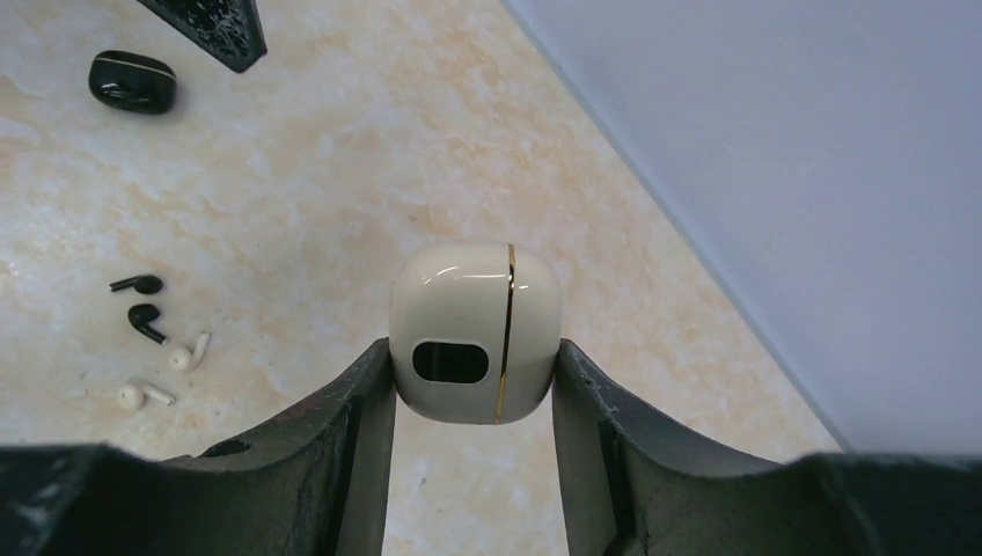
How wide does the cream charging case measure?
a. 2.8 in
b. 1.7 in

b. 1.7 in

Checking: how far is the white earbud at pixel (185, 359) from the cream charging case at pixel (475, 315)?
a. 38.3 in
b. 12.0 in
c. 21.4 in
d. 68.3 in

b. 12.0 in

